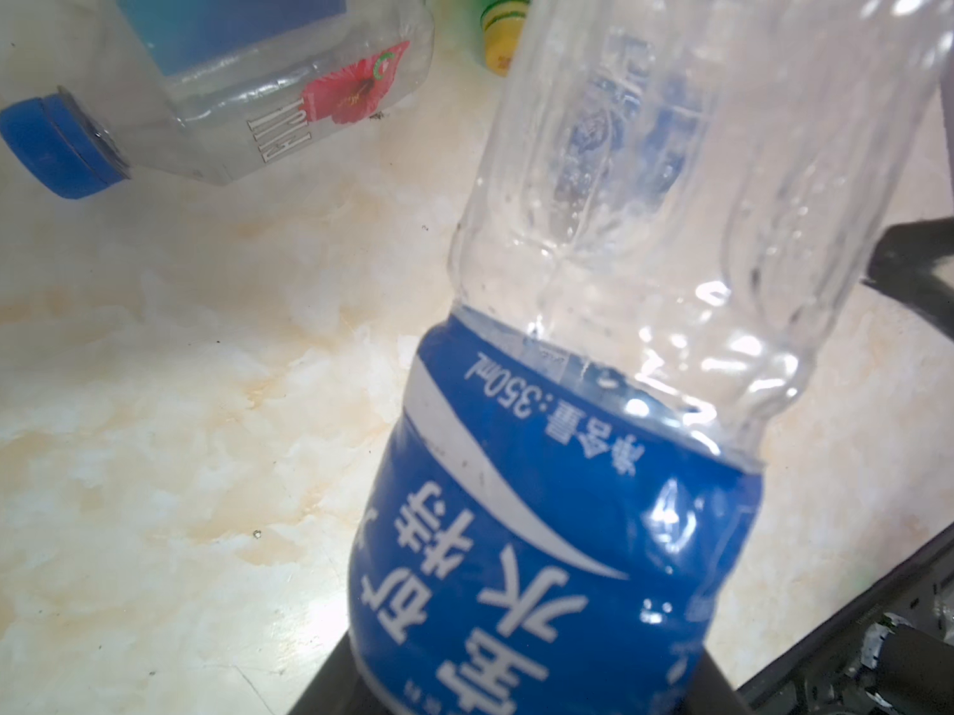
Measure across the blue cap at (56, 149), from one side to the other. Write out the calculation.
True size ≈ 2.3 cm
Edges: (29, 169), (85, 128)
Apparent size = √((85 - 29)² + (169 - 128)²) = 69 px
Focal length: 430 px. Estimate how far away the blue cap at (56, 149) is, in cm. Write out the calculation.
Depth = focal length × true size / apparent size = 430 × 2.3 / 69 = 14.3 cm
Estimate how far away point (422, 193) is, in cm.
23.4
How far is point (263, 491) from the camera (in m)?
0.206
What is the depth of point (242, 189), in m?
0.203
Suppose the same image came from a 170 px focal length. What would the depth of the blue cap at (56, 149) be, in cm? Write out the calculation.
Depth = focal length × true size / apparent size = 170 × 2.3 / 69 = 5.7 cm
